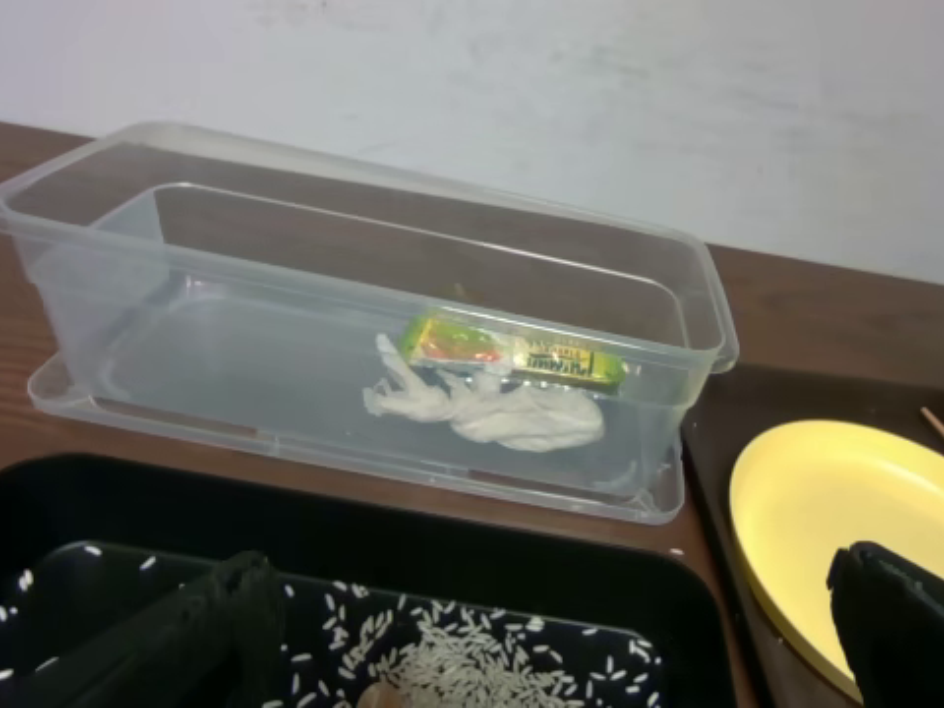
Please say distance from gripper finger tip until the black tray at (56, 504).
Around 0.232 m to the black tray at (56, 504).
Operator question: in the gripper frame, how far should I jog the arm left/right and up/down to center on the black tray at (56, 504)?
Move the gripper 0.184 m to the left and 0.081 m down.
